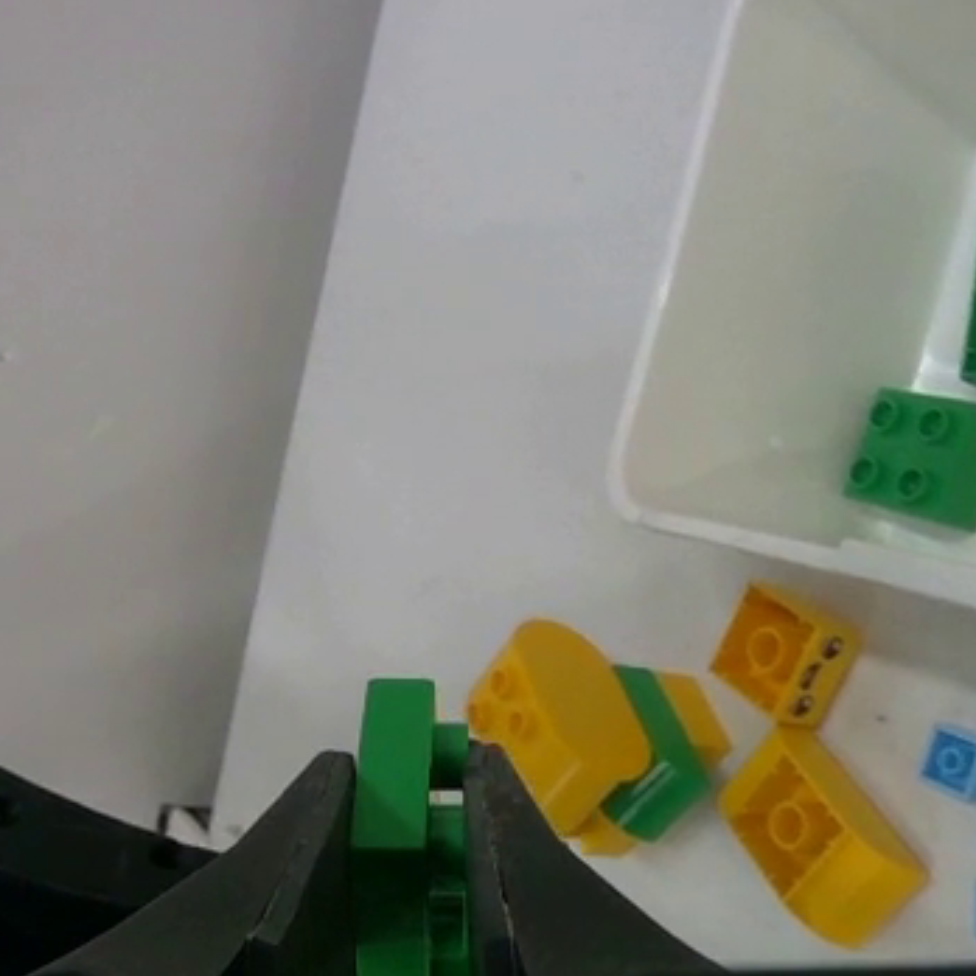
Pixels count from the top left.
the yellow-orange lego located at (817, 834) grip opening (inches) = 1.4
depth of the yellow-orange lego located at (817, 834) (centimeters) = 30.3
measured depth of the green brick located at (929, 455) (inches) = 11.3
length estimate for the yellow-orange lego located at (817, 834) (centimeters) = 5.6
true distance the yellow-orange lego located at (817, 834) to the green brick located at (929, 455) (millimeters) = 105
